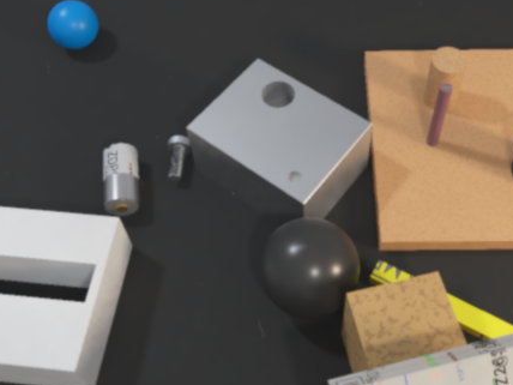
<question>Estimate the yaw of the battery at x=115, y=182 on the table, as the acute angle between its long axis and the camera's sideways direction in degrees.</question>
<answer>82°.</answer>
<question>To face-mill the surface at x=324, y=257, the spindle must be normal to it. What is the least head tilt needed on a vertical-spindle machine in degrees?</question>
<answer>21°.</answer>
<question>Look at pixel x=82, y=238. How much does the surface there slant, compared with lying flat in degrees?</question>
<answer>0°.</answer>
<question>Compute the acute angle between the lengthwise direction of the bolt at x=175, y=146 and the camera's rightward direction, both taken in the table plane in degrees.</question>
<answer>86°.</answer>
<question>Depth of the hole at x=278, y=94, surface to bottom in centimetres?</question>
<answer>2.1 cm.</answer>
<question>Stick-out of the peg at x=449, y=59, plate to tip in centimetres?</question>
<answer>4.7 cm.</answer>
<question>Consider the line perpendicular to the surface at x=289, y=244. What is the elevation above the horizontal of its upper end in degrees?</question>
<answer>66°.</answer>
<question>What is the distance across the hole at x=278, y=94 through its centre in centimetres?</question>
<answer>2.5 cm.</answer>
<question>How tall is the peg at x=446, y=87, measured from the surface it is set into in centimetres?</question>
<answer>6.8 cm.</answer>
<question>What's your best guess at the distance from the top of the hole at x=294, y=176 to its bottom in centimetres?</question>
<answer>0.4 cm.</answer>
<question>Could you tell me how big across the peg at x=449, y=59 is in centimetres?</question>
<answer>2.7 cm.</answer>
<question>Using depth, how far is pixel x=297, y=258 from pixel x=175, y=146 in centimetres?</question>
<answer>16.3 cm.</answer>
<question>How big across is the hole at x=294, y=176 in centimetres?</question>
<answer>0.9 cm.</answer>
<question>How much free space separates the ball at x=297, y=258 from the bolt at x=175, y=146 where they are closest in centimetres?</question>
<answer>9.9 cm.</answer>
